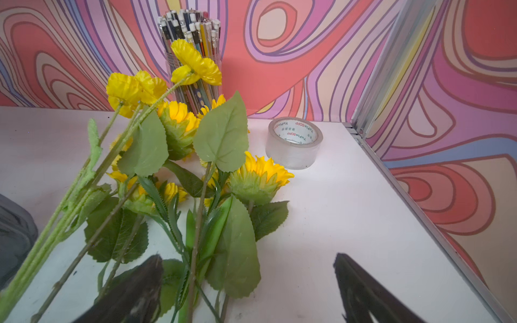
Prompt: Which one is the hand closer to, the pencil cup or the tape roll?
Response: the tape roll

